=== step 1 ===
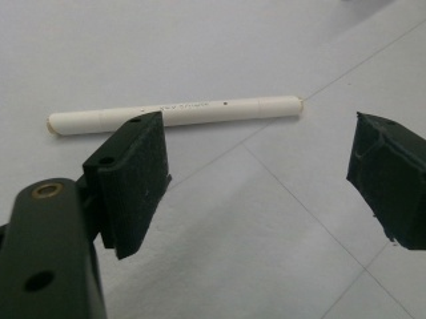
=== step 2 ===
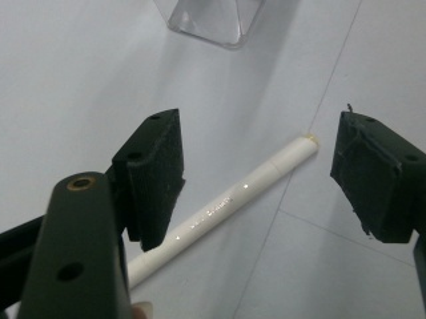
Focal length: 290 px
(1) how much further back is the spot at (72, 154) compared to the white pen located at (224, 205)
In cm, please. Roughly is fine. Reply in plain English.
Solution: Looks like 4 cm.
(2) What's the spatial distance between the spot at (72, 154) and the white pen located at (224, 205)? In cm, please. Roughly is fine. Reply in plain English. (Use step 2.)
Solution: roughly 11 cm
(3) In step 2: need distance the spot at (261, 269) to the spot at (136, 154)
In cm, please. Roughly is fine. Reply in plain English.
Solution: It comes to 11 cm.
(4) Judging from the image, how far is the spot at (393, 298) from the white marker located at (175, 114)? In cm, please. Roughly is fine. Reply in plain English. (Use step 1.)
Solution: I get 14 cm.
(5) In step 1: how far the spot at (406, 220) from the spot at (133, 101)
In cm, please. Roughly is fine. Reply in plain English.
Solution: approx 16 cm
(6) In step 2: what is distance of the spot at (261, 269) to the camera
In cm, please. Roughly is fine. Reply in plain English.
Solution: Roughly 16 cm.
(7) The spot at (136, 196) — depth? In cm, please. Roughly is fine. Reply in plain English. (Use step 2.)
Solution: 8 cm or so.
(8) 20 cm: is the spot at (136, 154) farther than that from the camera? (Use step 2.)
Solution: no
